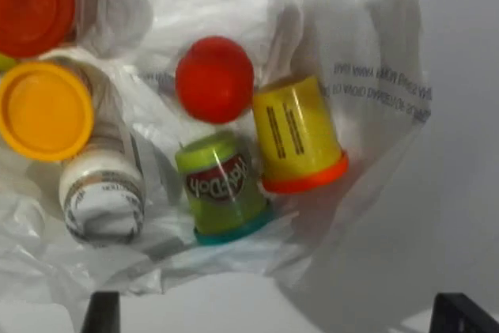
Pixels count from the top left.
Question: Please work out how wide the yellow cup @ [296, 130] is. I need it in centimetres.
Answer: Maybe 4.2 cm.

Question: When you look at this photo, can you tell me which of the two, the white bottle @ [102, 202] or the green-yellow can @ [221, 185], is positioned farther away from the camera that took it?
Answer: The farther one is the green-yellow can.

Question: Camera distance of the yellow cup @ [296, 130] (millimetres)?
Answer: It's about 318 mm away.

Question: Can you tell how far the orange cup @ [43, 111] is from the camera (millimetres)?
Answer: Somewhere near 299 mm.

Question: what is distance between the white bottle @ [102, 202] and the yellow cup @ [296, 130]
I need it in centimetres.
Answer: Just about 11.4 cm.

